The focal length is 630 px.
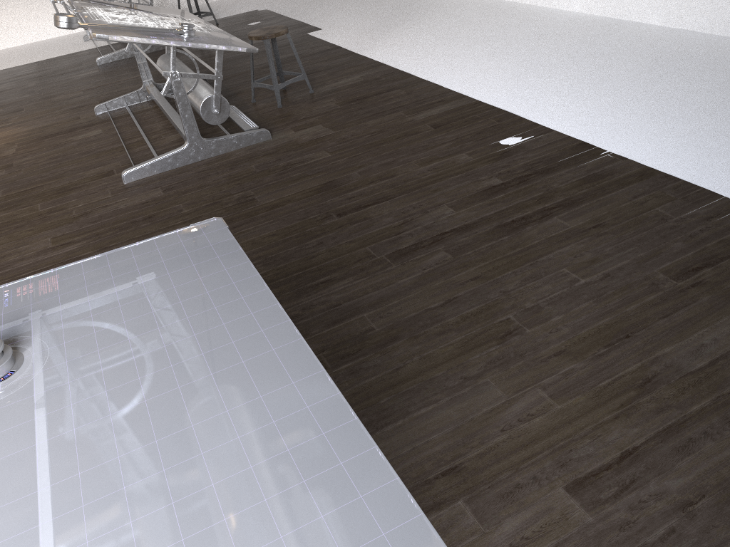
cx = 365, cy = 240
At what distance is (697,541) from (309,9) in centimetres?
759

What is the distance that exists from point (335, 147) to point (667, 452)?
2685 millimetres

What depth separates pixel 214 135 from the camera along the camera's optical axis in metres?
4.43

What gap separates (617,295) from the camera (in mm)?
2313

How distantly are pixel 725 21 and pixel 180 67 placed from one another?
160 inches

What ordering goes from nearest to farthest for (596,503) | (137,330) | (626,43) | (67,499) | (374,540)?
1. (374,540)
2. (67,499)
3. (137,330)
4. (596,503)
5. (626,43)

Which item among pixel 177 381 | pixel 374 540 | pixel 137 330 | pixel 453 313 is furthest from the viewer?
pixel 453 313

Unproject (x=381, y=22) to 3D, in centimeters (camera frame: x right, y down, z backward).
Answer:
(18, -234, -677)

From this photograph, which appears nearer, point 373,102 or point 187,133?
point 187,133

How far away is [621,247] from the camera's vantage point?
257 cm

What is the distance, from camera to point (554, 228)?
276 cm

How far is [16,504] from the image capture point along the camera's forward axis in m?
0.89

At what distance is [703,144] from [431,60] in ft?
8.38

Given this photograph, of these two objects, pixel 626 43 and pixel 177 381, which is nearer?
pixel 177 381

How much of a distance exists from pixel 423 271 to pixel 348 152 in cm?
141

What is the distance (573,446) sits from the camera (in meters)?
1.78

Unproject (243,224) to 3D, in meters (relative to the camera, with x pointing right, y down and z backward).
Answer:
(-0.62, -0.08, -3.21)

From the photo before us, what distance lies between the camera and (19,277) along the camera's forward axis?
3.08 metres

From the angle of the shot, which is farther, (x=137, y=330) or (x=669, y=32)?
(x=669, y=32)

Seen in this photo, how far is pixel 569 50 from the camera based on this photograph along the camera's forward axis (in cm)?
495

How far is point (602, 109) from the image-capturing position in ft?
12.6

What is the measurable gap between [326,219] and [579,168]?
1.32 meters

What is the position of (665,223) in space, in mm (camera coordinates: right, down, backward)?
(1271, -70, -2671)
